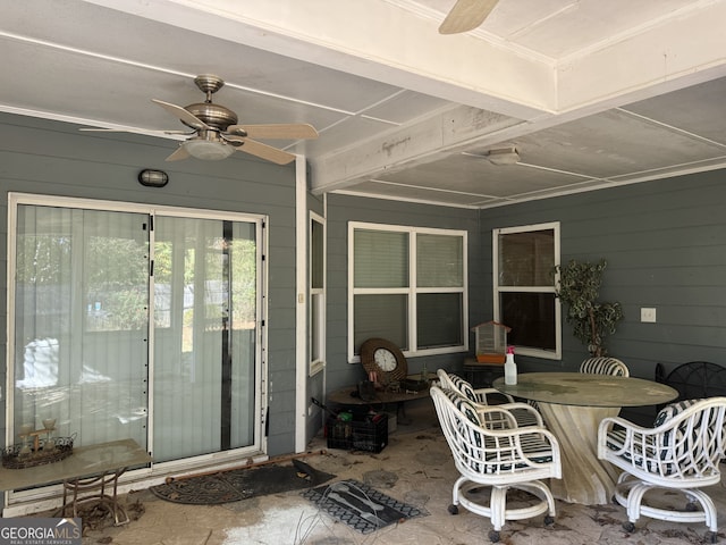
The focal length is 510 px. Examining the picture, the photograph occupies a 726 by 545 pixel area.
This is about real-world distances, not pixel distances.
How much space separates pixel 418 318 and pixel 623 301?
221 centimetres

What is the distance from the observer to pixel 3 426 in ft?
10.7

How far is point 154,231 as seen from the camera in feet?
12.8

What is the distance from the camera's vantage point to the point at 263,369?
435 cm

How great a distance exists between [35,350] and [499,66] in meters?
3.38

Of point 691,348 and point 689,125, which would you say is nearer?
point 689,125

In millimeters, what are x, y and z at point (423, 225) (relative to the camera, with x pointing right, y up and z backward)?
(739, 573, -6188)

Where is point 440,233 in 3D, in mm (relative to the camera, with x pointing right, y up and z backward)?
(969, 488, -6336)

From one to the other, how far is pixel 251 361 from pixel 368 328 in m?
1.67

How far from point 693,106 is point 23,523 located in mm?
4775

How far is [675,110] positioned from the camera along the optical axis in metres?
3.07

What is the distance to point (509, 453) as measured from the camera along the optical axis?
10.1 feet

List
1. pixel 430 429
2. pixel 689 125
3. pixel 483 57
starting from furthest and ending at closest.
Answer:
pixel 430 429, pixel 689 125, pixel 483 57

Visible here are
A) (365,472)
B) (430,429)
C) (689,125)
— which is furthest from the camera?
(430,429)

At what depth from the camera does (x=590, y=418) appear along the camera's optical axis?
3424 millimetres

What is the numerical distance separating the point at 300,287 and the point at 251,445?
4.61ft

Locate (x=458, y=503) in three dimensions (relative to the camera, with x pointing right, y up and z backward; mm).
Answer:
(639, -1538, -3387)

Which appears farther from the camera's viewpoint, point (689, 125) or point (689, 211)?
point (689, 211)

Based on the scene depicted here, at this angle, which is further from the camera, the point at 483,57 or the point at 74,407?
the point at 74,407

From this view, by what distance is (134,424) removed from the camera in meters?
3.80

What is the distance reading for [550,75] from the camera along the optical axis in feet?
8.57

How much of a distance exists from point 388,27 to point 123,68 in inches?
58.8

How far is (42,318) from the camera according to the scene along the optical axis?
136 inches
